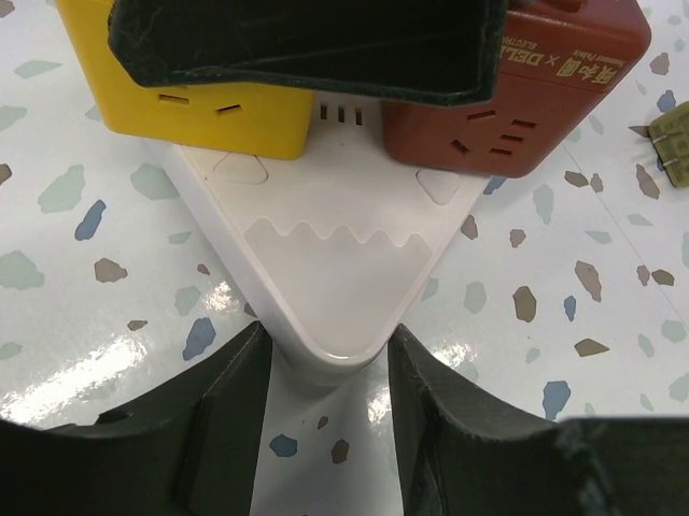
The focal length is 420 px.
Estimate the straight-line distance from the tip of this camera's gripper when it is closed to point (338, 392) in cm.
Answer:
2.7

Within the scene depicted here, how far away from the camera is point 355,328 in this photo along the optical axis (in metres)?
0.124

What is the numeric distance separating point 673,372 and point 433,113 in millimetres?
178

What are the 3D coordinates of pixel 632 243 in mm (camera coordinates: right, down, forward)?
(143, -9, 211)

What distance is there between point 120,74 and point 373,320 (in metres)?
0.093

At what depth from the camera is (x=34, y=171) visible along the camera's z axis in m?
0.150

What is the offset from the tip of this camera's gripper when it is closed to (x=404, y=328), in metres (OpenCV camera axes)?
(0.025, -0.003, -0.013)

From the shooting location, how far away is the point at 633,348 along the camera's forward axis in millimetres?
196

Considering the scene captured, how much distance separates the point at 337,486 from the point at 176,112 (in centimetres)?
13.4

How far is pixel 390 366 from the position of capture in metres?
0.133

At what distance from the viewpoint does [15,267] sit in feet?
0.463

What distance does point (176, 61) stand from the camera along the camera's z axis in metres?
0.089

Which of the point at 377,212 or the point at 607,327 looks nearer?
the point at 377,212

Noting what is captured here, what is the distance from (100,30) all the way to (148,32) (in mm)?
18

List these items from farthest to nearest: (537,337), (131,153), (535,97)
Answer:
1. (537,337)
2. (131,153)
3. (535,97)

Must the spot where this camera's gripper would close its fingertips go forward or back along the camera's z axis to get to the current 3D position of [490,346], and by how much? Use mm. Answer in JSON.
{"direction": "forward", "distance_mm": 30}

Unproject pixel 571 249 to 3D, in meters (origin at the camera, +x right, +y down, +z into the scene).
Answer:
(0.106, -0.006, 0.200)

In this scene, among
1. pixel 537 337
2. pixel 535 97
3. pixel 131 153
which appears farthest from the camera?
pixel 537 337

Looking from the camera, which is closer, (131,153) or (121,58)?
(121,58)

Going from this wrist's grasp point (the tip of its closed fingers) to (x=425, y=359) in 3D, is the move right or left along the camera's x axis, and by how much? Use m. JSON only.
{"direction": "right", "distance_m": 0.027}

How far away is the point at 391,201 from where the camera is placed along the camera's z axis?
0.143 m

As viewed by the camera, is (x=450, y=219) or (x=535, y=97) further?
(x=450, y=219)

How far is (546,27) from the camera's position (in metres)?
0.101

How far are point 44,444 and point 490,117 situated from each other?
12.7cm

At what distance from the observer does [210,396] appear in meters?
0.083

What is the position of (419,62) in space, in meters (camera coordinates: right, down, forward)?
(0.013, -0.038, 0.079)
